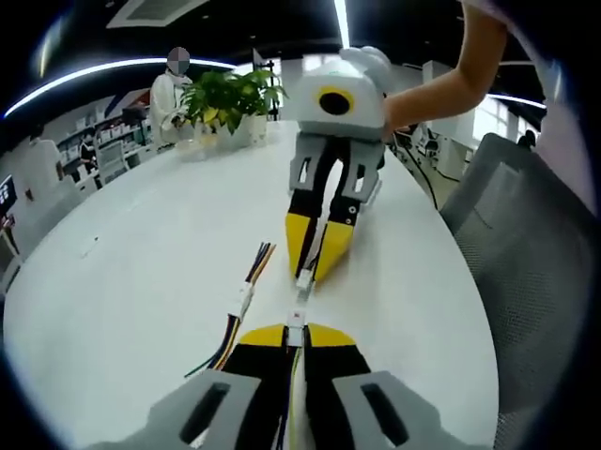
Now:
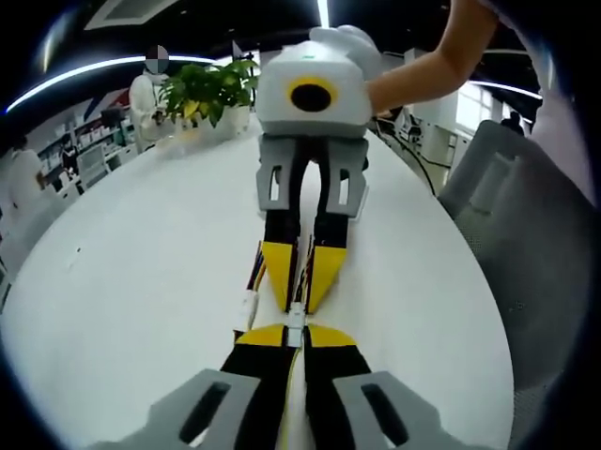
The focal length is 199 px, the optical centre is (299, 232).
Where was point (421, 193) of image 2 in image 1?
[424, 205]
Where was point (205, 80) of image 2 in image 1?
[224, 87]
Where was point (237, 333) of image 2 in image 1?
[231, 317]
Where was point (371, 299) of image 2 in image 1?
[359, 298]
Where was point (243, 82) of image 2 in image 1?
[261, 91]
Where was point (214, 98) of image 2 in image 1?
[233, 107]
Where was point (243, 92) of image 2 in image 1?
[261, 101]
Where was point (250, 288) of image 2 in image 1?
[248, 280]
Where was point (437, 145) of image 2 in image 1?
[453, 160]
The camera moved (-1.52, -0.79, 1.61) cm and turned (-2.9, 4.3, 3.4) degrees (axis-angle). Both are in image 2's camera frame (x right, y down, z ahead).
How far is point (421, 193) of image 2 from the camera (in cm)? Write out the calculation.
In image 1: (424, 205)
Lens distortion: too large to triangulate
Depth by eye ≈ 27.1 cm
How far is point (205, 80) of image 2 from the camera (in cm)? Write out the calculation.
In image 1: (224, 87)
Lens distortion: too large to triangulate
Depth by eye ≈ 41.5 cm
